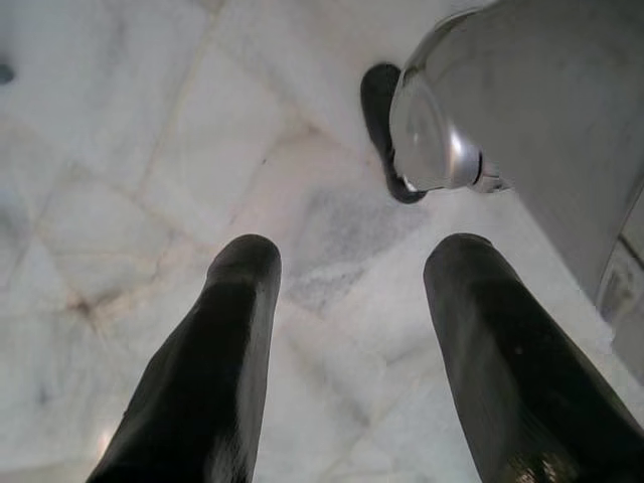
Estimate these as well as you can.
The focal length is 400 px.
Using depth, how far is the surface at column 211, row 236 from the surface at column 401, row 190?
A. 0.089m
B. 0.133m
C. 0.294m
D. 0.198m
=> C
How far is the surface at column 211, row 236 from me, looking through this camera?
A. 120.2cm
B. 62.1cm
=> B
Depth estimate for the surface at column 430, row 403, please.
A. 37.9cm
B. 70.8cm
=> B
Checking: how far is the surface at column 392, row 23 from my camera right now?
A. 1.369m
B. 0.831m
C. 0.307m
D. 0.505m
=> D
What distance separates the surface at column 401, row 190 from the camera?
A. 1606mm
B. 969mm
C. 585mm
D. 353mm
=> C
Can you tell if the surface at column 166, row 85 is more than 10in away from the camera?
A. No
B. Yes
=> B
